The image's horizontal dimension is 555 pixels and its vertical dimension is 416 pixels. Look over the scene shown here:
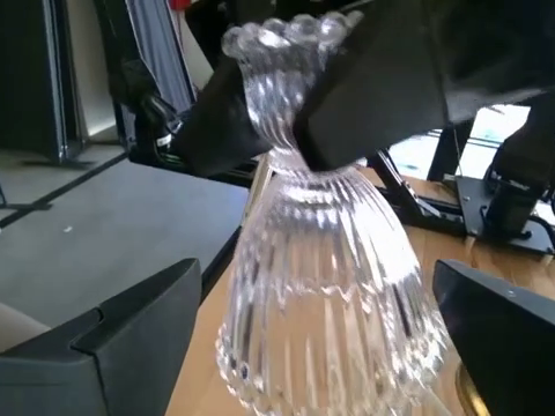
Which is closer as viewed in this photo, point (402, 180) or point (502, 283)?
point (502, 283)

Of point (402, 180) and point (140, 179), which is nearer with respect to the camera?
point (402, 180)

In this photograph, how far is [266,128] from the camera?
9.3 cm

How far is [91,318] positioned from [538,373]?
8.3cm

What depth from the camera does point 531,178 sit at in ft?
1.60

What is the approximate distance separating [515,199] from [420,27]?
545mm

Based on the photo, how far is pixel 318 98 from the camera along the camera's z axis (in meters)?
0.07

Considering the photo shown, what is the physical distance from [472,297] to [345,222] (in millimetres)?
36

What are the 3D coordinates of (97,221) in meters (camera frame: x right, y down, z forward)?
(-0.906, 0.067, 1.907)

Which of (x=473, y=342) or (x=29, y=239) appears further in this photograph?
(x=29, y=239)

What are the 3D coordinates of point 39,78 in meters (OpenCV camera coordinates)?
(-1.389, -0.762, 2.209)

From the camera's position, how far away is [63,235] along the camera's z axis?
5.884 ft

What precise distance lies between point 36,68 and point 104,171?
2.239 feet

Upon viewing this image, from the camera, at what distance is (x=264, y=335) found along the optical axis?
0.10m

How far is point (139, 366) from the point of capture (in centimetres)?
7.1

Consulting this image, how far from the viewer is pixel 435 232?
1.852 ft

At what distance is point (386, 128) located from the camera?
0.08 metres

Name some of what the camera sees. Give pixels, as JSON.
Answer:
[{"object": "ribbed clear glass candle holder", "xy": [311, 266]}]
